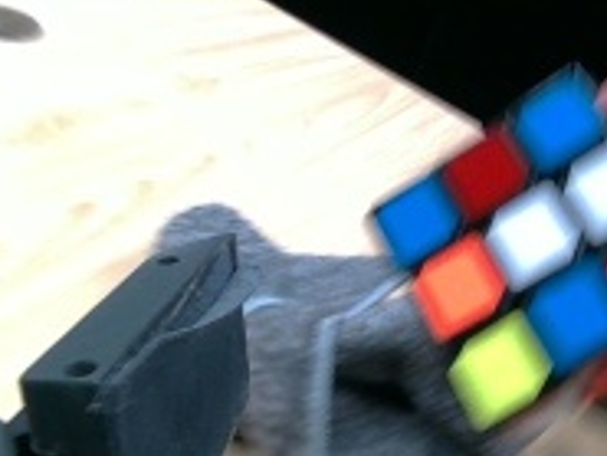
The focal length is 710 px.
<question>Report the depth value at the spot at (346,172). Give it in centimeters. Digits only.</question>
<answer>44.5</answer>
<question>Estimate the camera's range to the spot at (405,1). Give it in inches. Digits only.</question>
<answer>51.8</answer>
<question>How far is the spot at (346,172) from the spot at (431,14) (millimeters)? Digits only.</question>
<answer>941</answer>
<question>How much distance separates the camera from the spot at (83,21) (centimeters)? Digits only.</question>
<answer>50.4</answer>
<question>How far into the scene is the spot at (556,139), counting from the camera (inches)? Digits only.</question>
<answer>5.9</answer>
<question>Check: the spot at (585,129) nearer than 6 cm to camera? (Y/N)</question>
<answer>N</answer>
